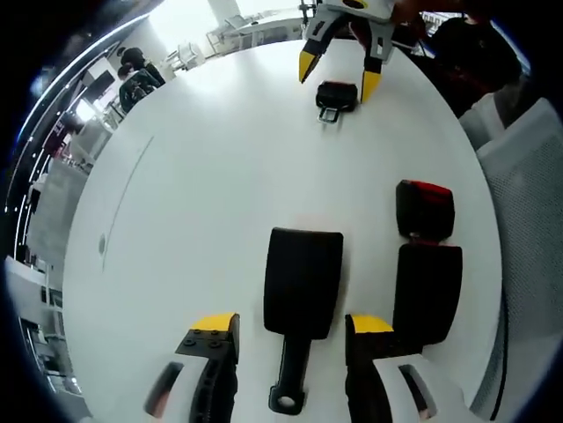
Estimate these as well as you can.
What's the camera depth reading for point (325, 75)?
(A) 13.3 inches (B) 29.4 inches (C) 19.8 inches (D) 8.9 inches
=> (D) 8.9 inches
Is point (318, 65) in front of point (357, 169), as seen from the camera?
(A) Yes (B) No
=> (B) No
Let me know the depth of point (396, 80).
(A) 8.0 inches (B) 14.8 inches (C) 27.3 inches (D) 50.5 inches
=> (A) 8.0 inches
